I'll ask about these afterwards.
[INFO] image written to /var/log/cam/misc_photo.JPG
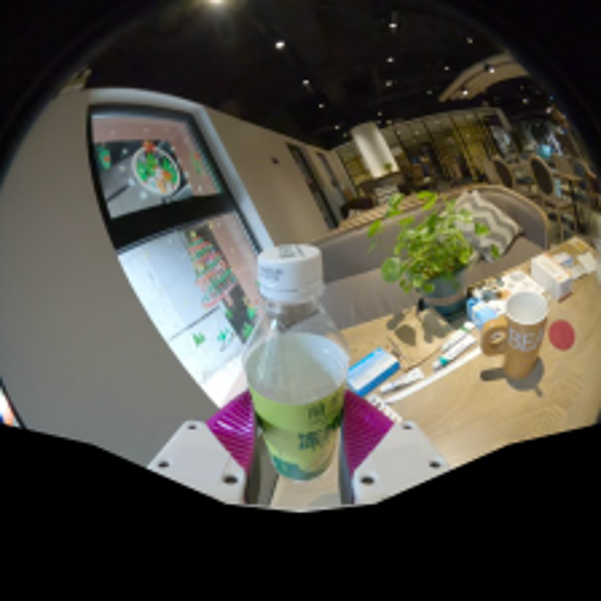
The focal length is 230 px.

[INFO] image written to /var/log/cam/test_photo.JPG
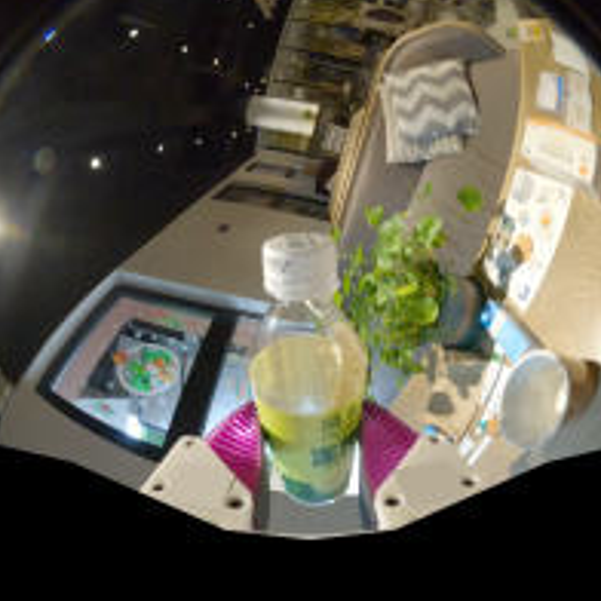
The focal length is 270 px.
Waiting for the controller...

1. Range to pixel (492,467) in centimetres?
Approximately 25.5cm
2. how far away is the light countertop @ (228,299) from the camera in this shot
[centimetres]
Approximately 182.5cm
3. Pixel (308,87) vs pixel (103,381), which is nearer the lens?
Pixel (103,381)
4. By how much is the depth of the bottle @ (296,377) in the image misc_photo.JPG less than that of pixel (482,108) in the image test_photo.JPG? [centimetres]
50.5cm
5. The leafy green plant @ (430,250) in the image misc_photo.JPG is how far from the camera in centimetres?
Approximately 41.2cm
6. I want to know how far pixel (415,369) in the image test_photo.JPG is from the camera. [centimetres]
Approximately 37.7cm
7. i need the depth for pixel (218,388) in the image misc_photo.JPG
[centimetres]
Approximately 107.1cm
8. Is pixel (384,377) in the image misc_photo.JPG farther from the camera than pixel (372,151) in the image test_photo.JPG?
No
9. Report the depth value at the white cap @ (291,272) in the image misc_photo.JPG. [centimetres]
Approximately 8.7cm
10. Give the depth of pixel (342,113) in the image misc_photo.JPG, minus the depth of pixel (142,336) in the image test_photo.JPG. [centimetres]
232.5cm
